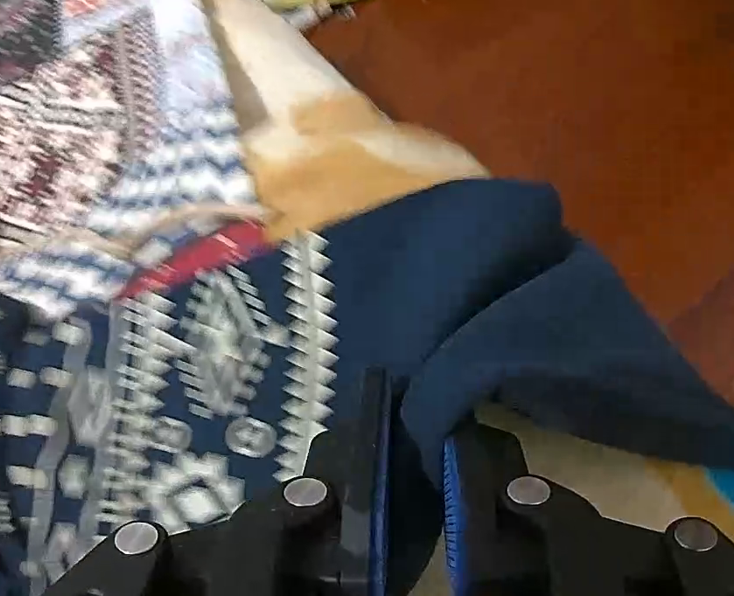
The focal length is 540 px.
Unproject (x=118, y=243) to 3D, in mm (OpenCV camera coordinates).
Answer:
(-117, -24, 235)

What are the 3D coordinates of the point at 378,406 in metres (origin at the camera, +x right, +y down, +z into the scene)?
(0.002, 0.020, 0.098)

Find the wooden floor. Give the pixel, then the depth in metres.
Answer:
[640, 97], 0.745 metres

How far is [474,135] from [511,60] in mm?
180

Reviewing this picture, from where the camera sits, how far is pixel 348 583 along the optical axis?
66 mm

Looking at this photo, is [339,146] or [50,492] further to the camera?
[339,146]

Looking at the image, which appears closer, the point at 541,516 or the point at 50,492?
the point at 541,516

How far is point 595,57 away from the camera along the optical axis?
0.806 meters

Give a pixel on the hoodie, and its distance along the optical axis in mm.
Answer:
(89,377), 180 mm

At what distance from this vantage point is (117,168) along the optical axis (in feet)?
0.996

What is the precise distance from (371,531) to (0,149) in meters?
0.455

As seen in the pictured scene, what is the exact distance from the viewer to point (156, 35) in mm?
370

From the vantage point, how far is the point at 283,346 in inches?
6.48

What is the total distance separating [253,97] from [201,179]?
3.84 inches

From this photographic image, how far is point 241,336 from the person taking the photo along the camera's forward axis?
0.172m

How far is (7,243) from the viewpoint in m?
0.324

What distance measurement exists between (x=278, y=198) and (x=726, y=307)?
0.627m

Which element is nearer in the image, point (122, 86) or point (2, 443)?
point (2, 443)

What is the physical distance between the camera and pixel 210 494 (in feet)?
0.495
